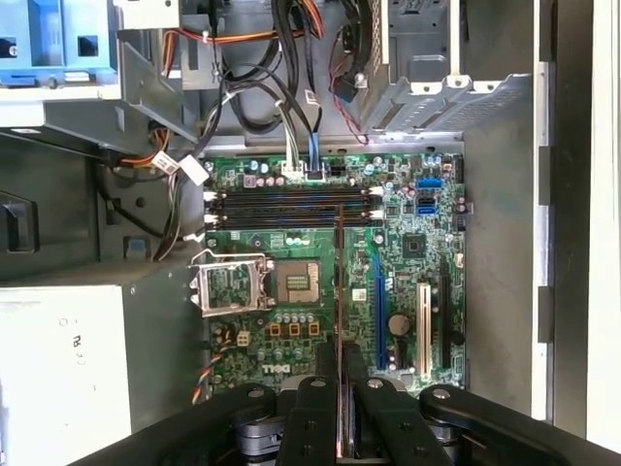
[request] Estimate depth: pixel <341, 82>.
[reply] 12.2 in.
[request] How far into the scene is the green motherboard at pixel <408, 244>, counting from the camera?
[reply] 14.2 in.
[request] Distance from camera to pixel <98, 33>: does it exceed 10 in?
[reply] No.
